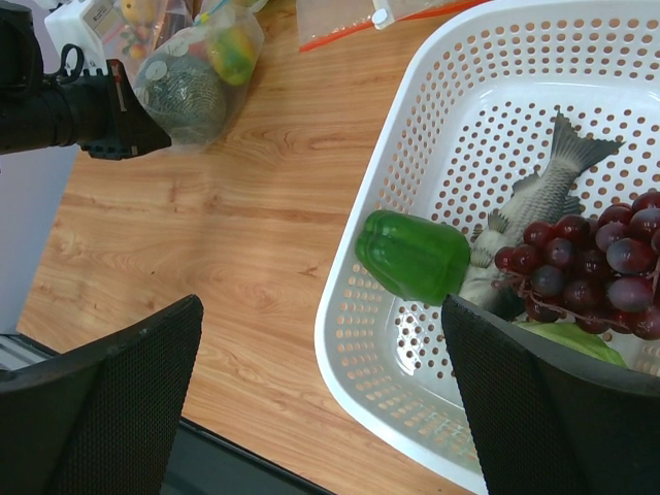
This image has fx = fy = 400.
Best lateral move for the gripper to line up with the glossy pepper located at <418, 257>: right.
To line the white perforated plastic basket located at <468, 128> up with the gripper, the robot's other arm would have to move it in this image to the left.
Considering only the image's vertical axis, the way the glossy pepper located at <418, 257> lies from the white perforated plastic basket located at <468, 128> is down.
